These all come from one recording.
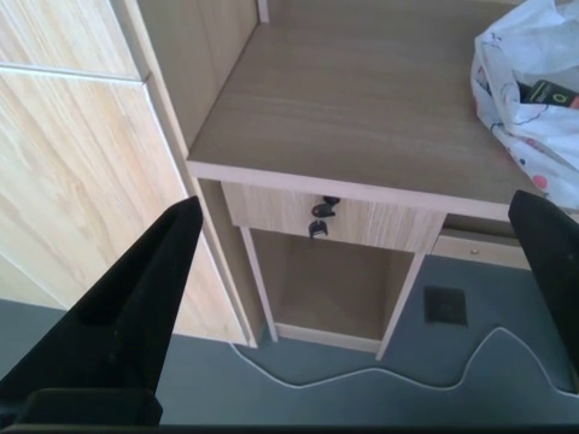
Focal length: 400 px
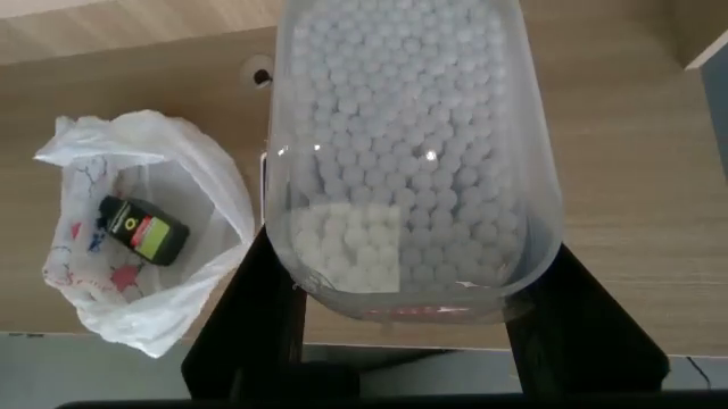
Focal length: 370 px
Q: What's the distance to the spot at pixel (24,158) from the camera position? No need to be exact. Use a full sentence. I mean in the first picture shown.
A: The spot at pixel (24,158) has a depth from the camera of 0.53 meters.
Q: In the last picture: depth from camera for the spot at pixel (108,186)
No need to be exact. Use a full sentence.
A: The distance from the camera to the spot at pixel (108,186) is 0.57 meters.
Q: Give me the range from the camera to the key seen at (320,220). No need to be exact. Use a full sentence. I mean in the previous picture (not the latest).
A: The z-distance from the camera to the key seen at (320,220) is 0.52 meters.
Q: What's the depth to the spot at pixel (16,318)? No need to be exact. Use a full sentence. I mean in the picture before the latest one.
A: The estimated depth of the spot at pixel (16,318) from the camera is 1.12 meters.
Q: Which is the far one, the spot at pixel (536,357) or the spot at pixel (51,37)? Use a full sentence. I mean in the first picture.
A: Between the spot at pixel (51,37) and the spot at pixel (536,357), the one that lies farther from the camera is the spot at pixel (536,357).
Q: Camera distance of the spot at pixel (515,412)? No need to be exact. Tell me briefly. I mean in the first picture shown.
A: The depth of the spot at pixel (515,412) is 0.91 meters.
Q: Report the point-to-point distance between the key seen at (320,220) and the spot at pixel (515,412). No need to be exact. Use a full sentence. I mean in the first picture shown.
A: The distance separating the key seen at (320,220) and the spot at pixel (515,412) is roughly 0.78 meters.
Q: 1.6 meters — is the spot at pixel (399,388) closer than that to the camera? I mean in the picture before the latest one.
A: yes
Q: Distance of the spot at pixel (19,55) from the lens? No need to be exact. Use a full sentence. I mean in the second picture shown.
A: The spot at pixel (19,55) appears at a camera distance of 0.65 meters.
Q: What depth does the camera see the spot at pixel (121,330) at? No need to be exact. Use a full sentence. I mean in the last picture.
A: The image puts the spot at pixel (121,330) at a depth of 0.44 meters.
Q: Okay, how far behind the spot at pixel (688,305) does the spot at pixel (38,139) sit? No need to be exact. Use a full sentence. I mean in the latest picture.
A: The depth of the spot at pixel (38,139) minus the depth of the spot at pixel (688,305) comes out to 0.22 meters.
